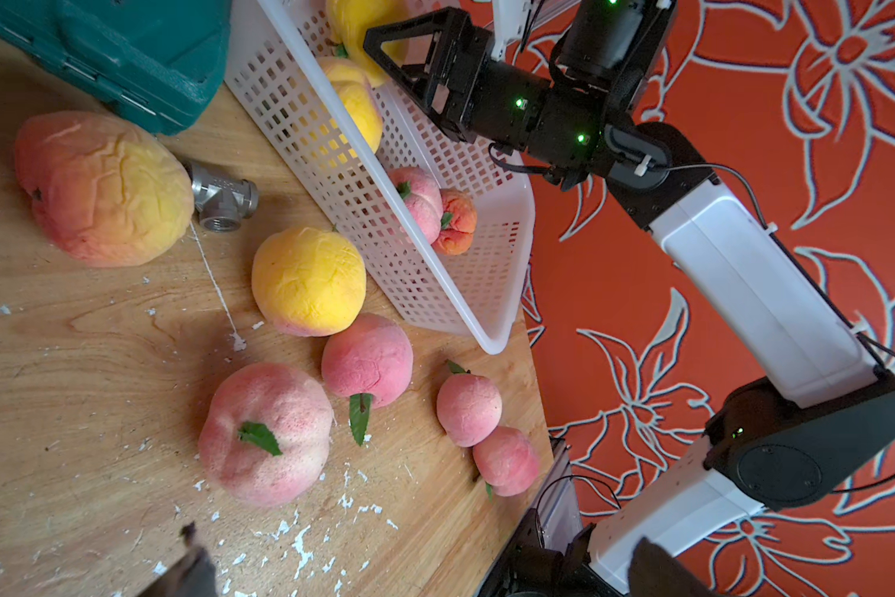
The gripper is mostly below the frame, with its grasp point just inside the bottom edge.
What direction, left or right, puts the gripper in line with the metal tee fitting?

left

What is the projected distance from the fingertips to the metal tee fitting along the approach direction in mm? Digits only.

232

How far sideways, vertically and forward or back is the orange-red peach from the tool tip in mm? Digits only. Positive means right and up and forward.

-150, 63, 140

